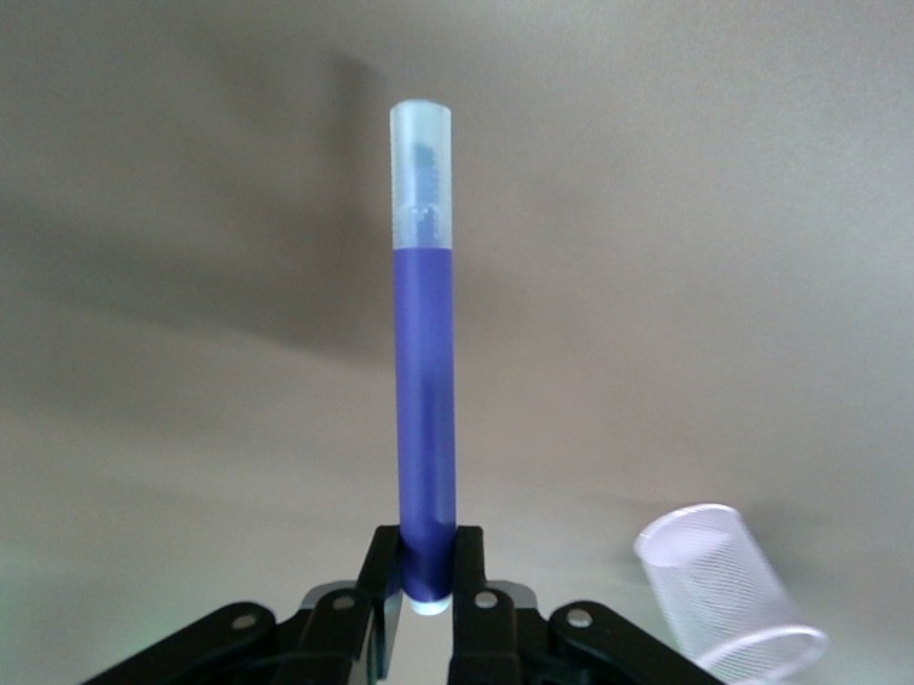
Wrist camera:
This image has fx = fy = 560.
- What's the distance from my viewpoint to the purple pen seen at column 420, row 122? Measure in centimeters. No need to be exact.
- About 13 centimeters from the camera.
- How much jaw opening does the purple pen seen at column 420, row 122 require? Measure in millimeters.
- 14 millimeters
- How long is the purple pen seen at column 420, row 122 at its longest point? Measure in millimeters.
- Around 130 millimeters, longest side.
